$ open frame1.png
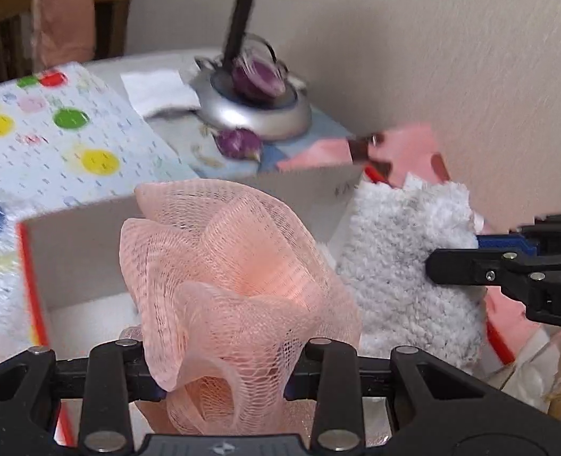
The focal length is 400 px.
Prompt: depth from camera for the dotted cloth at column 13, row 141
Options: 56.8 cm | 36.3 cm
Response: 36.3 cm

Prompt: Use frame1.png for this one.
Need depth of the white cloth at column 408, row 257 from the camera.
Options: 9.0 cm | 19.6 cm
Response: 19.6 cm

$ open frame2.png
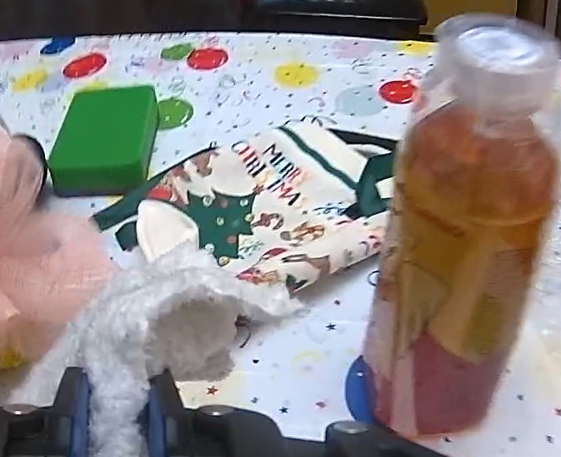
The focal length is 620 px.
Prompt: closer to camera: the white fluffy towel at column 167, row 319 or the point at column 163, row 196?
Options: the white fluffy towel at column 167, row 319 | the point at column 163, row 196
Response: the white fluffy towel at column 167, row 319

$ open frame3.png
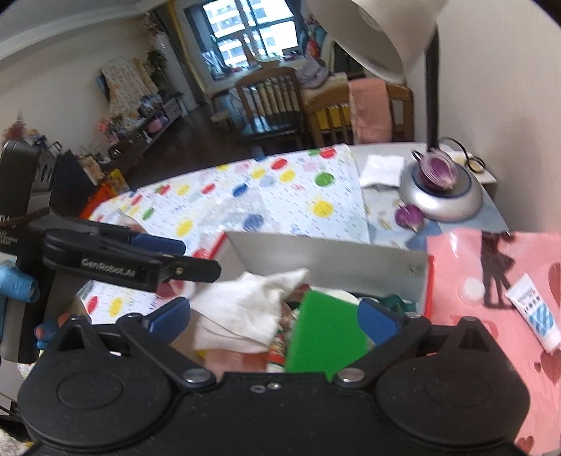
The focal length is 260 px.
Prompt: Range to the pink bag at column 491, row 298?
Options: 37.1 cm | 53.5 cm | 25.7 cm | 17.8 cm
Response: 25.7 cm

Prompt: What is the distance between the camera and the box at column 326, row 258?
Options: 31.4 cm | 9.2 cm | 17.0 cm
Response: 31.4 cm

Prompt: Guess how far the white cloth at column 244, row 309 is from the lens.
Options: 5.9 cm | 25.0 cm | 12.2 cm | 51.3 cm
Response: 25.0 cm

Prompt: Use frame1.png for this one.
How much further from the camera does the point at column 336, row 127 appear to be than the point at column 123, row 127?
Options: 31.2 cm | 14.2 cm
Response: 14.2 cm

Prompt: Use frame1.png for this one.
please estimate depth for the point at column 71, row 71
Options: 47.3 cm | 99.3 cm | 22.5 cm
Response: 47.3 cm

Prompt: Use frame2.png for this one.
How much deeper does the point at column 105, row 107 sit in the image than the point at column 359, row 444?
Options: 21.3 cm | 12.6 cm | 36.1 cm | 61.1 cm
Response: 36.1 cm

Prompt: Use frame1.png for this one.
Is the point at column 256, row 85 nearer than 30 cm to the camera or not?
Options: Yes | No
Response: No

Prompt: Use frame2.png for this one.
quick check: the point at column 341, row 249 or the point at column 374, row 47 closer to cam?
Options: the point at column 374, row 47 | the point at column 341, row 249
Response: the point at column 341, row 249

